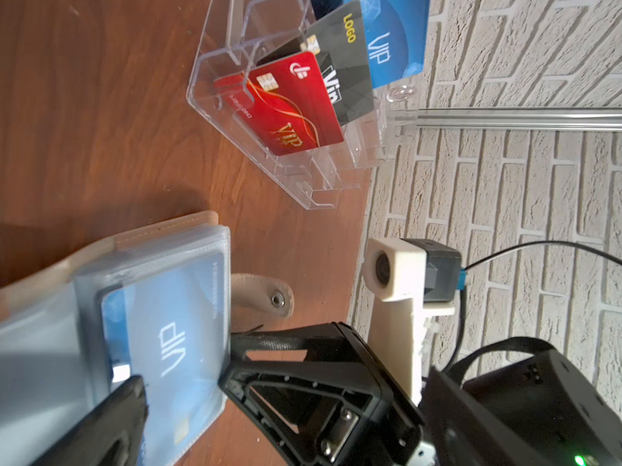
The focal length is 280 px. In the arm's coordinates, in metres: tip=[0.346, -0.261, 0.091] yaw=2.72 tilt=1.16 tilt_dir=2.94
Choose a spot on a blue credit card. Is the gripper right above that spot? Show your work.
Blue credit card: at (169, 338)
Going straight down, the gripper lands at: (172, 340)
Offset right in the image ≈ -0.001 m
Offset up in the image ≈ 0.002 m
Image right, in the arm's axes = (cos(yaw), sin(yaw)) = (cos(2.72), sin(2.72)) = (-0.912, 0.409)
Image up, in the arm's axes = (-sin(yaw), cos(yaw)) = (-0.409, -0.912)
Move = offset right * image right + offset up * image up = -0.001 * (-0.912, 0.409) + 0.002 * (-0.409, -0.912) = (0.000, -0.002) m
Goal = tip + move = (0.346, -0.261) + (0.000, -0.002) = (0.346, -0.263) m
Length of the move = sqrt(0.000^2 + (-0.002)^2) = 0.002 m
Lined up (within 0.02 m)? 0.002 < 0.02, so yes
